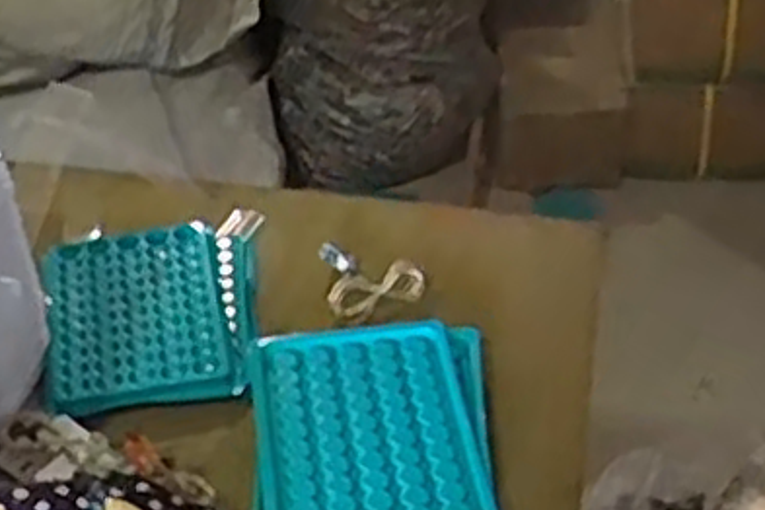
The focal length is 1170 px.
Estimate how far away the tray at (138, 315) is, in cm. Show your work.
Endpoints: (46, 315), (256, 315)
Physical span: about 10.8 cm
Span in the image = 256 - 46 = 210 px
Depth = focal length * physical span / span in the image = 1170 * 10.8 / 210 = 60.2 cm
